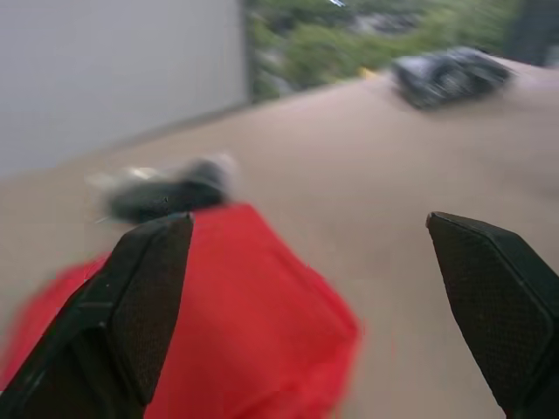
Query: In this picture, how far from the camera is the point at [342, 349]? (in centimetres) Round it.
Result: 21 cm
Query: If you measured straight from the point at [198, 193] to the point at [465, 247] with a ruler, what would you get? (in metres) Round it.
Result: 0.29 m
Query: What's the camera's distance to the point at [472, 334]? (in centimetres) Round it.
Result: 8 cm
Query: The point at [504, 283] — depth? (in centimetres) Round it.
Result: 7 cm
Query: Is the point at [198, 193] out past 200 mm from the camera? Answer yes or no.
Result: Yes
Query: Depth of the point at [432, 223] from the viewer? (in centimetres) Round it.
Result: 10 cm
